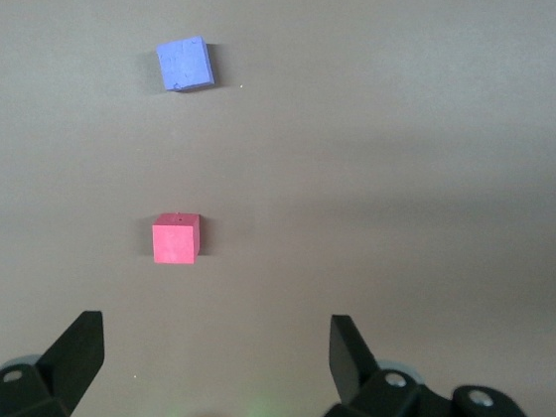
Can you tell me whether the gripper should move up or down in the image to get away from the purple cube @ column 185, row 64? Down.
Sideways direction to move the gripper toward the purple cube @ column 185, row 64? Left.
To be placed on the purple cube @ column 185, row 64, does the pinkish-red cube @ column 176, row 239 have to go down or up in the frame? Up.
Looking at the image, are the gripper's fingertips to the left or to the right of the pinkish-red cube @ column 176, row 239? Right.
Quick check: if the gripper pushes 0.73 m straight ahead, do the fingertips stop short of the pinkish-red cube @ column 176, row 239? No.
